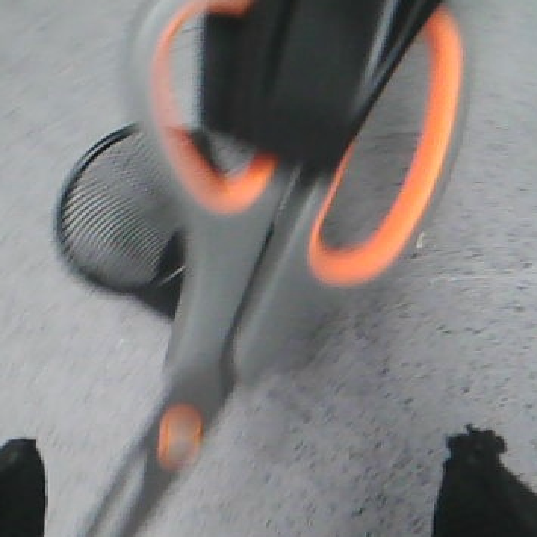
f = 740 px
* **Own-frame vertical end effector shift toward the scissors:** Up.
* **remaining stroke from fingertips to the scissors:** 2.6 in.
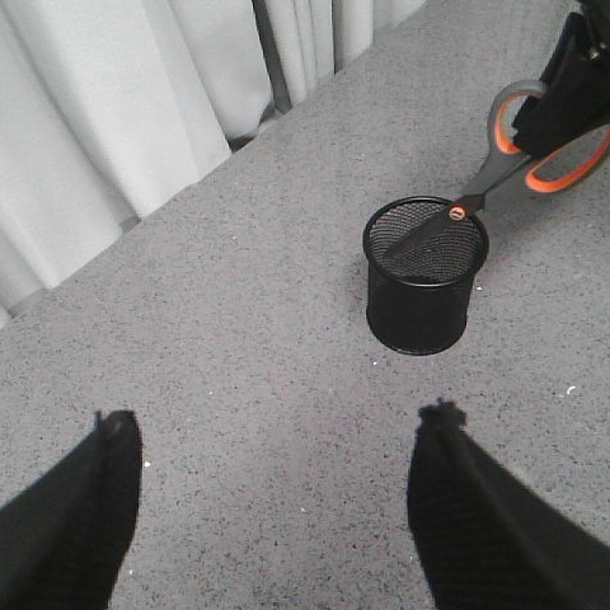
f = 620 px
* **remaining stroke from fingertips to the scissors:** 12.1 in.
